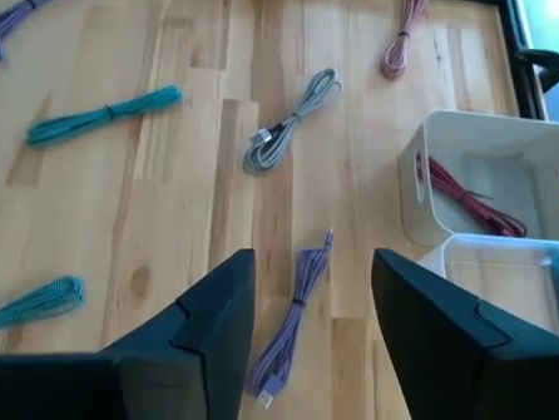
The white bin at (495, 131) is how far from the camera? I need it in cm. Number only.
47.1
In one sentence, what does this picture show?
Several bundled cables in different colours lie on a wooden surface between and beyond a gripper's dark jaws, with two open plastic bins at the right, one holding a reddish cable.
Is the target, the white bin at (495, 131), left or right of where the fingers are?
right
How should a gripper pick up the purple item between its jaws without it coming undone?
Grip gently across the tied middle.
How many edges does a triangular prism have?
Nine edges
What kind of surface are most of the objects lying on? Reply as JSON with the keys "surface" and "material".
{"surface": "tabletop", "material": "wood"}
